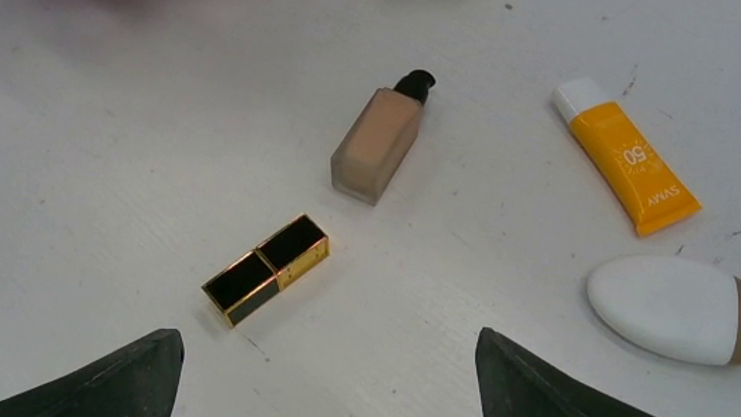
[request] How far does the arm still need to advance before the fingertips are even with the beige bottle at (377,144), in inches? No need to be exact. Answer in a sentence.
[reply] The beige bottle at (377,144) lies ahead of the gripper tips, along the gripper axis, by 8 inches.
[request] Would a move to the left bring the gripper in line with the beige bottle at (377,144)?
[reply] no
